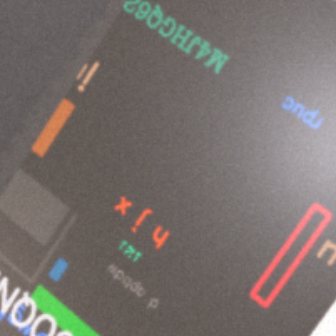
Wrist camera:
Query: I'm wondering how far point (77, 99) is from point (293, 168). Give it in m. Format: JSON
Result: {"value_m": 0.073}
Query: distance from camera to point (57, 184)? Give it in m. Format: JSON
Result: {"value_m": 0.229}
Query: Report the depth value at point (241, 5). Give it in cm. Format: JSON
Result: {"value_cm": 21.4}
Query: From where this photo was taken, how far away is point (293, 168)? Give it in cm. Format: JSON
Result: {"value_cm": 19.9}
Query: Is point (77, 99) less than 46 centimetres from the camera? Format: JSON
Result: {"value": true}
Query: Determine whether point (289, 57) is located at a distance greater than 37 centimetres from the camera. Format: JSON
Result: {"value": false}
